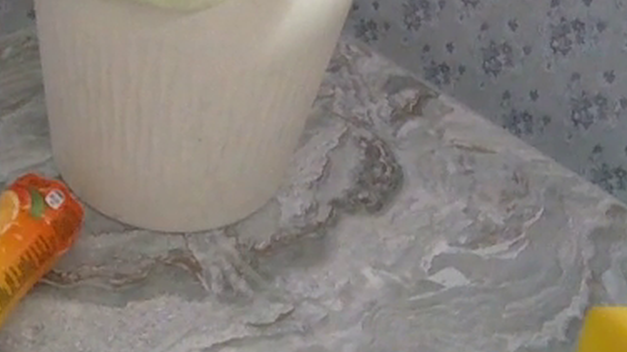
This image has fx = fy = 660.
To open up the sideways distance to the orange bottle at [0, 256], should the arm shift right or left as seen by the wrist camera?
right
Imagine wiping the image blank with a sideways stroke beginning at the right border. Does the orange bottle at [0, 256] vanish ahead of the centre point?
no
